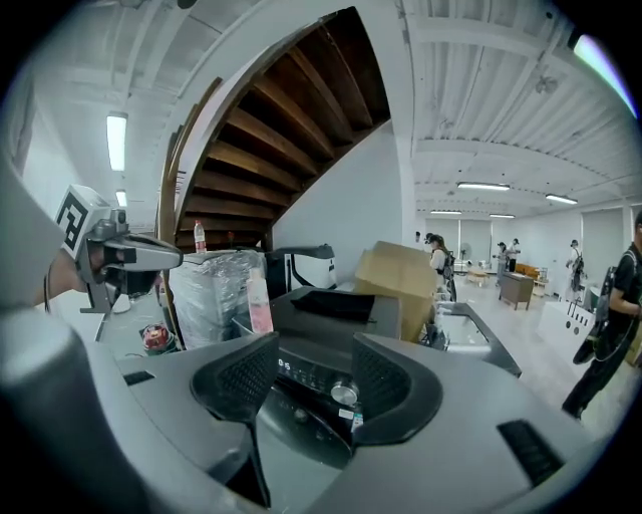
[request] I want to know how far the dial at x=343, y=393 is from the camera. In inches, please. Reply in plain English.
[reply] The depth of the dial at x=343, y=393 is 10.9 inches.
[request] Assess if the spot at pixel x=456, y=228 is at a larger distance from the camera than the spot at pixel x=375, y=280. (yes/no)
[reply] Yes.
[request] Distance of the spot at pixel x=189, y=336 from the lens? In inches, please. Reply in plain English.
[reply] The estimated depth of the spot at pixel x=189, y=336 from the camera is 30.8 inches.
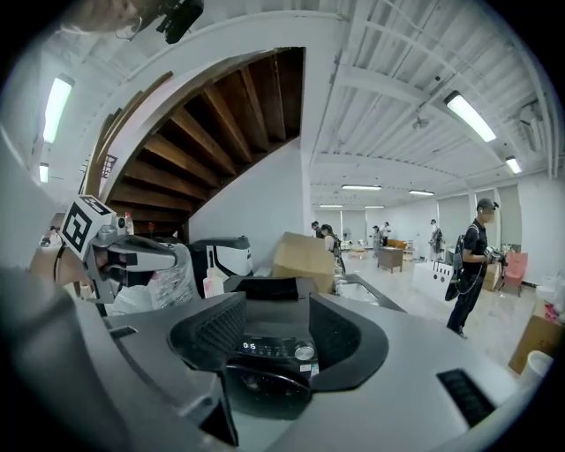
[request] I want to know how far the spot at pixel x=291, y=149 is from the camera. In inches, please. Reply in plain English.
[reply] The depth of the spot at pixel x=291, y=149 is 69.4 inches.
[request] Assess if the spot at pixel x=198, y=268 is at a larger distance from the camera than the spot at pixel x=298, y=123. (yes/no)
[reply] No.
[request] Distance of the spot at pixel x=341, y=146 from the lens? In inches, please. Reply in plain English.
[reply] The estimated depth of the spot at pixel x=341, y=146 from the camera is 80.4 inches.
